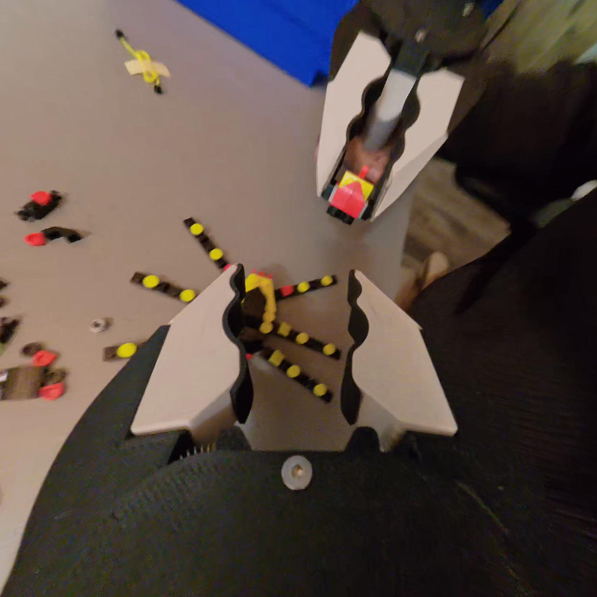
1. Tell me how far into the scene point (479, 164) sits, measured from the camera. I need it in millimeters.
The camera is 301 mm from point (479, 164).
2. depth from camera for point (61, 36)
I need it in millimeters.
Close to 225 mm.
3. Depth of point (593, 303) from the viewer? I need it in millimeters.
Somewhere near 171 mm.
